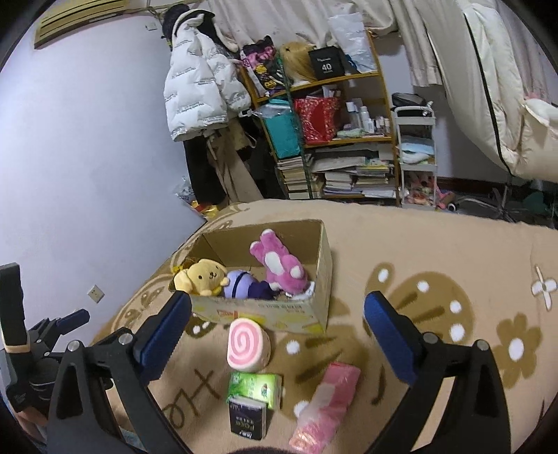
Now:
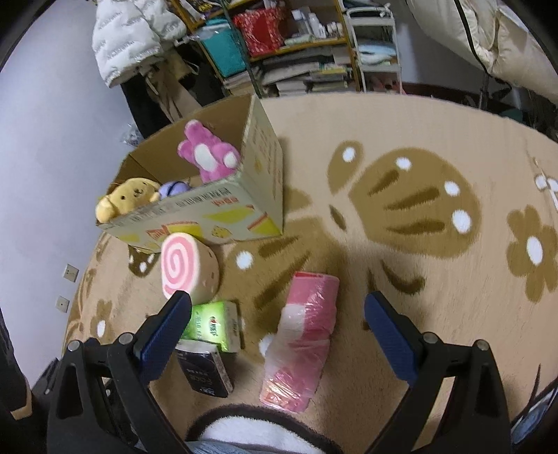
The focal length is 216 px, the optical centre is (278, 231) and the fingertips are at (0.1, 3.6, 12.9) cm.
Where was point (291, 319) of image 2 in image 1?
[323, 393]
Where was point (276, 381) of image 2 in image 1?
[304, 431]
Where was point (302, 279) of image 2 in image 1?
[335, 368]
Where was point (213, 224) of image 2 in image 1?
[277, 320]
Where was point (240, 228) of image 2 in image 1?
[296, 326]
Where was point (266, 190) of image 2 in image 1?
[322, 305]
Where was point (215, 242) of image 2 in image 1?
[271, 329]
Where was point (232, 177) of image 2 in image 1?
[307, 301]
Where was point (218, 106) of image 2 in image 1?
[291, 223]
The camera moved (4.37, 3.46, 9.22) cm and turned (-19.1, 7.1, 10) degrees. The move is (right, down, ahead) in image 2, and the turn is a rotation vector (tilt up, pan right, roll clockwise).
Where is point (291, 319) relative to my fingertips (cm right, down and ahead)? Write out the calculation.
In image 1: (323, 393)
Lens distortion: too large to triangulate
Depth by eye ≈ 17.9 cm
Right of the camera ≈ 1.2 cm
Down from the camera ≈ 7.7 cm
Offset = (right, down, depth) - fingertips = (1.2, 7.7, 17.9) - (0.1, 3.6, 12.9) = (1.1, 4.1, 5.0) cm
Would the fingertips close on that exact spot? no
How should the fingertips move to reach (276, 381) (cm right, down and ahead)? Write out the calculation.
In image 1: (304, 431)
Lens distortion: too large to triangulate
Depth by eye ≈ 15.5 cm
Right of the camera ≈ -0.2 cm
Down from the camera ≈ 13.0 cm
Offset = (right, down, depth) - fingertips = (-0.2, 13.0, 15.5) - (0.1, 3.6, 12.9) = (-0.3, 9.4, 2.6) cm
Would the fingertips close on that exact spot? no
